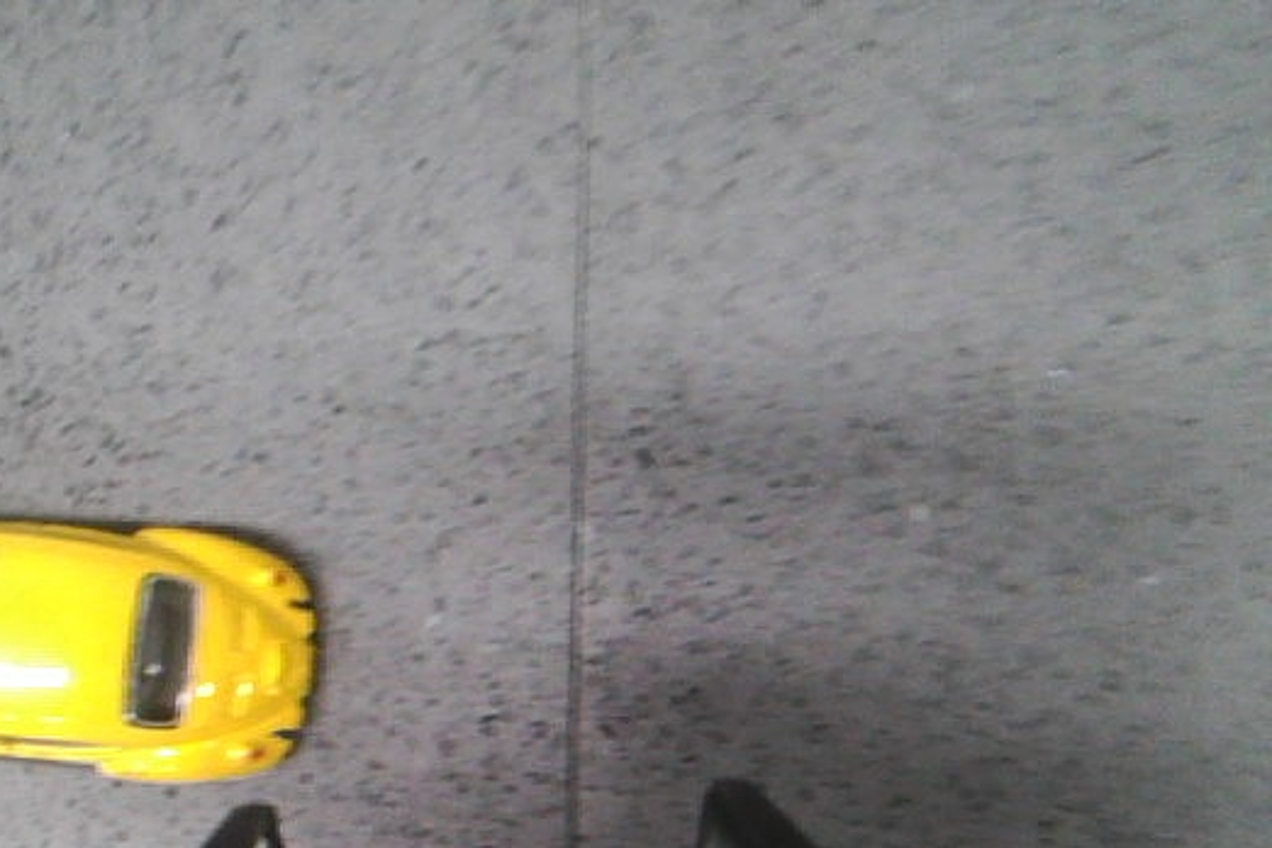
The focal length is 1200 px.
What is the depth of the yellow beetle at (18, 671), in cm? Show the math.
Real span: about 4.0 cm
Edge pixels: (10, 753), (34, 525)
Apparent span = sqrt((34 - 10)^2 + (753 - 525)^2) = 229 px
Depth = focal length * real span / apparent span = 1200 * 4.0 / 229 = 21.0 cm
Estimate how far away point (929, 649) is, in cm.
23.3
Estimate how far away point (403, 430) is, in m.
0.24
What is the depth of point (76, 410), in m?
0.25
